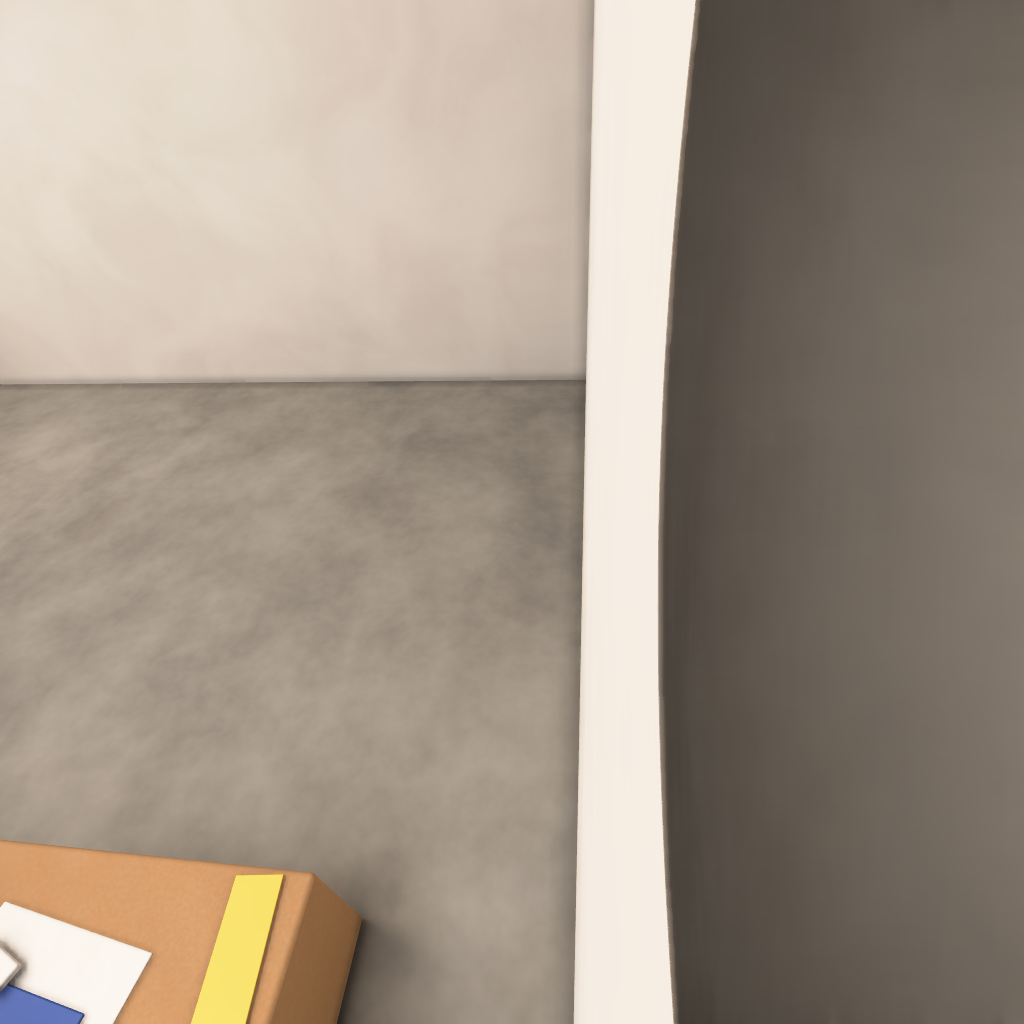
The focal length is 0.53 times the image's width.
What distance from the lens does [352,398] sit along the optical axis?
6.423 feet

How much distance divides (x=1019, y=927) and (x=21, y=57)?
90.79 inches

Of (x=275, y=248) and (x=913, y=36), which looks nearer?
(x=913, y=36)

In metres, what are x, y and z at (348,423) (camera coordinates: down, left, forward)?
(-0.289, 0.535, 1.846)

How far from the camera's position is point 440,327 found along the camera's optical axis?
186.1 centimetres

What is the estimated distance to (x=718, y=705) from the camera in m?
0.417

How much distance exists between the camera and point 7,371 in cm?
217.3

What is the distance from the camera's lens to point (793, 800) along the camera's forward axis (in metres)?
0.269

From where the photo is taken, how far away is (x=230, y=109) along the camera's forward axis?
1494mm

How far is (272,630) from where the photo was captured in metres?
1.264

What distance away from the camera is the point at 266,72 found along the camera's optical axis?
143.0 cm

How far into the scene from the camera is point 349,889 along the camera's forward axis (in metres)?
0.889

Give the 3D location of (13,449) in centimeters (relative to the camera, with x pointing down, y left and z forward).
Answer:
(-20.8, 165.5, 187.6)

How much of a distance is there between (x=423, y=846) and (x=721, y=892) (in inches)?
26.22

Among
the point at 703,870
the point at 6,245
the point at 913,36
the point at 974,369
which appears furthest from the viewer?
the point at 6,245

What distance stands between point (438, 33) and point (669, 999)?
1.765 meters

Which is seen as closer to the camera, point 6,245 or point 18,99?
point 18,99

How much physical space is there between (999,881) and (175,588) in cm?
155.6

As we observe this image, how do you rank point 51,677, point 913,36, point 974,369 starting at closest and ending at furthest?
point 974,369 → point 913,36 → point 51,677

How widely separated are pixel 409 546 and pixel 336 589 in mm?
203

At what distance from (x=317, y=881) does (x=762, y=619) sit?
2.209ft

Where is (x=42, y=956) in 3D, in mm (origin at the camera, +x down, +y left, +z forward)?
(512, 541, 651)

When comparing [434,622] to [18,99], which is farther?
[18,99]
